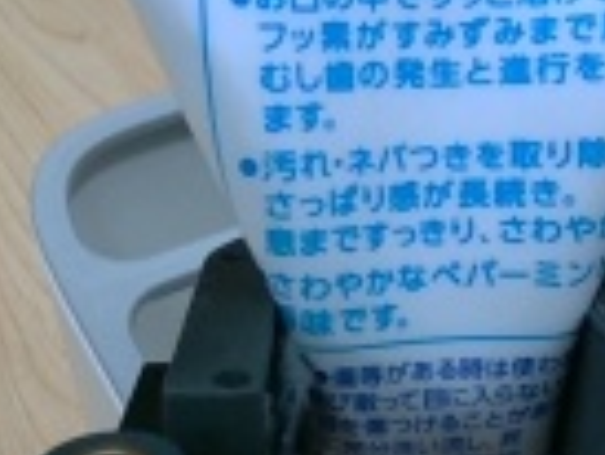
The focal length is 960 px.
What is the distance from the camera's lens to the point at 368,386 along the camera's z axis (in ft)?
0.280

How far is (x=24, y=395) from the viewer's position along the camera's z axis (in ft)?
0.858

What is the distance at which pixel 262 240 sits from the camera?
81 millimetres

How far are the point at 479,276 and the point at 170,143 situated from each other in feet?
0.345

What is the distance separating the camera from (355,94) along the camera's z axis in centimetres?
7.6

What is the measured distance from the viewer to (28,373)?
267 millimetres

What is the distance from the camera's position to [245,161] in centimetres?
7.8

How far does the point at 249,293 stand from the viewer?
0.088 m

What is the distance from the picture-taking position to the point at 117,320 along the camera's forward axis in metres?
0.140

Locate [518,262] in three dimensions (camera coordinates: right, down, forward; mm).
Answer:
(19, 3, 81)

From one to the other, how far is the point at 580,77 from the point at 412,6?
15 mm

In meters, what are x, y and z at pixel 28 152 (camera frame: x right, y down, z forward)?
(-0.091, -0.025, 0.325)

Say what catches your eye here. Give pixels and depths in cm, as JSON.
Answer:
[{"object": "toothpaste tube", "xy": [448, 125], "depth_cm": 7.7}]

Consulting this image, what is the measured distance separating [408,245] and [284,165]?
1.2 centimetres
